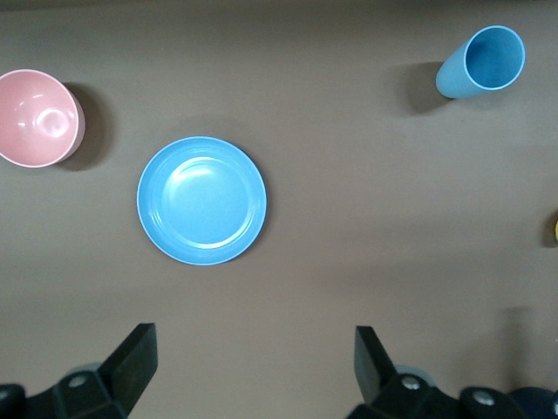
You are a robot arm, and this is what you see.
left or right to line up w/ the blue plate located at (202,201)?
left
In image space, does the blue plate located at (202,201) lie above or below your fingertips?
above
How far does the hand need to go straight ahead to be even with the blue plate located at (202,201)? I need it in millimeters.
382 mm
